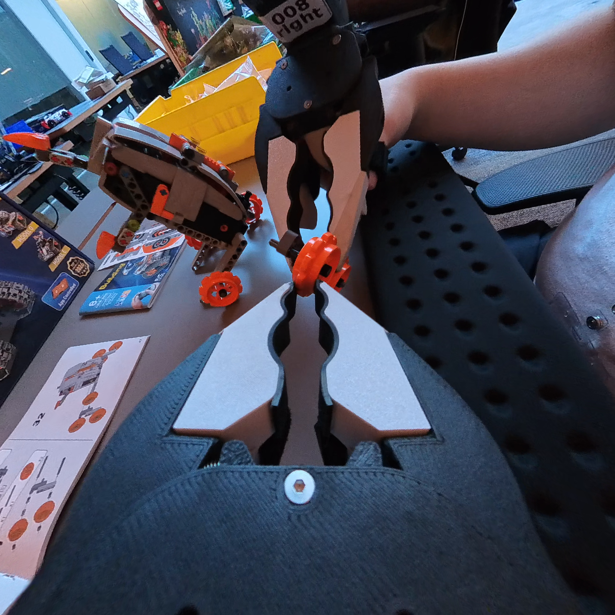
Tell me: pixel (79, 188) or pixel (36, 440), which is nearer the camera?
Pixel (36, 440)
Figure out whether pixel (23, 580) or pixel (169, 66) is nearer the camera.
Pixel (23, 580)
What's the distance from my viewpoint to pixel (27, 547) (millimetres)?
179 mm
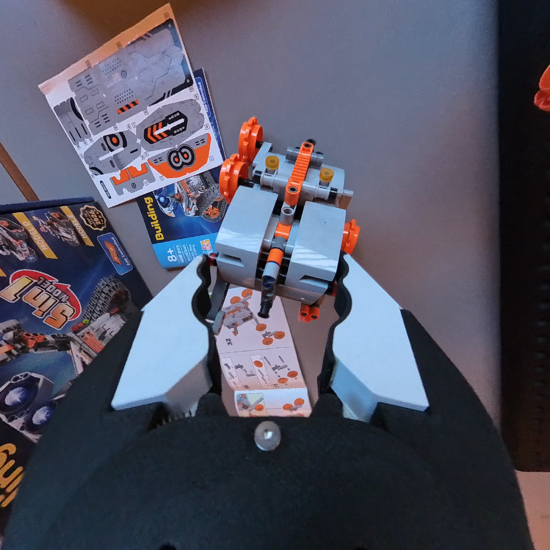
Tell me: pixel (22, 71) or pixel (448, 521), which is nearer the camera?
Pixel (448, 521)
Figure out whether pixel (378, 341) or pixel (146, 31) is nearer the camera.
Pixel (378, 341)
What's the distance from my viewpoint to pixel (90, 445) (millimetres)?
52 mm
